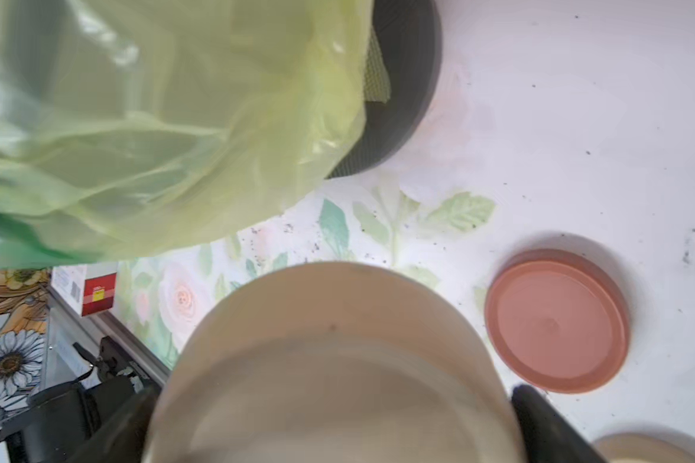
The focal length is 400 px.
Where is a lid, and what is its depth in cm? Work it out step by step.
Location: (557, 323)
Endpoints: (505, 362), (613, 283)
Apparent size = √((613 - 505)² + (362 - 283)²) = 134 px
Physical size ≈ 8.4 cm
Distance = focal length × physical size / apparent size = 400 × 8.4 / 134 = 25.1 cm
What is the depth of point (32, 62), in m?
0.083
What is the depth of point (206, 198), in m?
0.127
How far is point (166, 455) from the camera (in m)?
0.075
